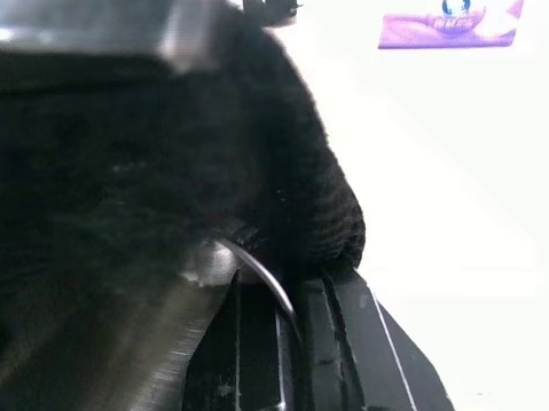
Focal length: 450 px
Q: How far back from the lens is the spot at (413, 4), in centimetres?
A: 41.5
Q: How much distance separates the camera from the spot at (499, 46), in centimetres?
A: 41.5
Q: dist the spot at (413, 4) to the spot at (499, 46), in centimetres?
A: 8.4
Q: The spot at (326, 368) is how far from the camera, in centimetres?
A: 6.2
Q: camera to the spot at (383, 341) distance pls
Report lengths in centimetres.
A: 6.4
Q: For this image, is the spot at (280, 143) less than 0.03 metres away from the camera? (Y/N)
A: N
